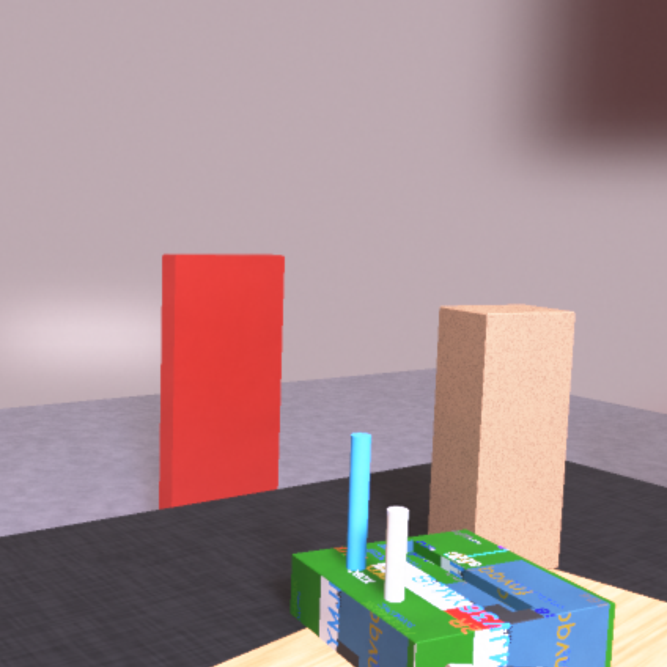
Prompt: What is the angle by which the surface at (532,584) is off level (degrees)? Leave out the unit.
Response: 0

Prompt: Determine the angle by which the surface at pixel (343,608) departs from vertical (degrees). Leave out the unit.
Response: 0

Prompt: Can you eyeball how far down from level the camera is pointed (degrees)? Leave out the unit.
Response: 7

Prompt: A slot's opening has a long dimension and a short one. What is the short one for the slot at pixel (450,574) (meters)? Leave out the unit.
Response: 0.022

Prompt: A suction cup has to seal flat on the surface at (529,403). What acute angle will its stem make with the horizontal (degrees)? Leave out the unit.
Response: 0

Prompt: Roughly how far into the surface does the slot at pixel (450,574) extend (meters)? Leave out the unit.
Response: 0.006

